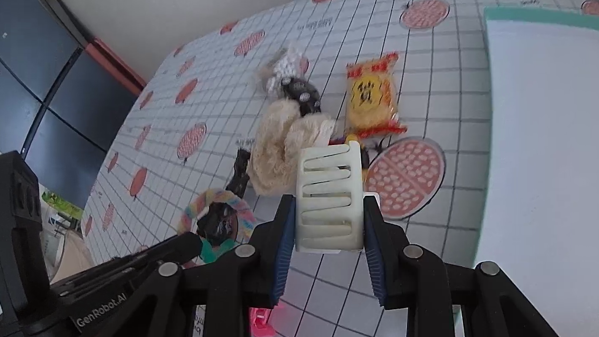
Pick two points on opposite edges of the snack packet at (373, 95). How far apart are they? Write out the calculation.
Real size: about 4.1 cm
Edges: (347, 98), (394, 93)
Apparent size = sqrt((394 - 347)^2 + (98 - 93)^2) = 47 px
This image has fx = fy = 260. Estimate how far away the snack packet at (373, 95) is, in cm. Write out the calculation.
Depth = focal length * real size / apparent size = 260 * 4.1 / 47 = 22.7 cm
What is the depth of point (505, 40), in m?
0.201
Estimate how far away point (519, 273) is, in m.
0.112
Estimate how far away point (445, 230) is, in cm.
15.5
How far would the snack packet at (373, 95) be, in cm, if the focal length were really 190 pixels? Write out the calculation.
Depth = focal length * real size / apparent size = 190 * 4.1 / 47 = 16.6 cm
